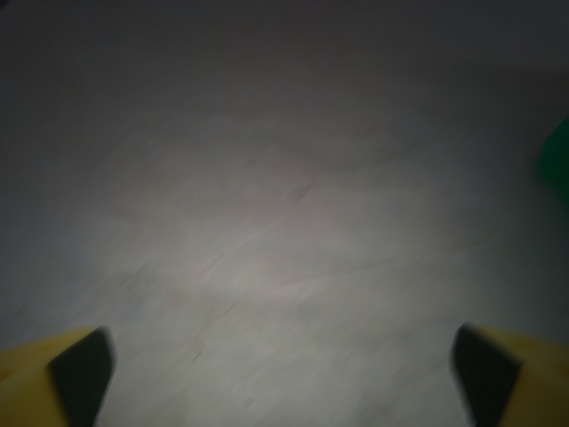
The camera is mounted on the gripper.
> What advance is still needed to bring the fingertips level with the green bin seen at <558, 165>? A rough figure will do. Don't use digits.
Four inches.
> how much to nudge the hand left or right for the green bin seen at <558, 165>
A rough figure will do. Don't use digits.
Six inches to the right.
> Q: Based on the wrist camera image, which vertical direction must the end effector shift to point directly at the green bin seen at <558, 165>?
Up.
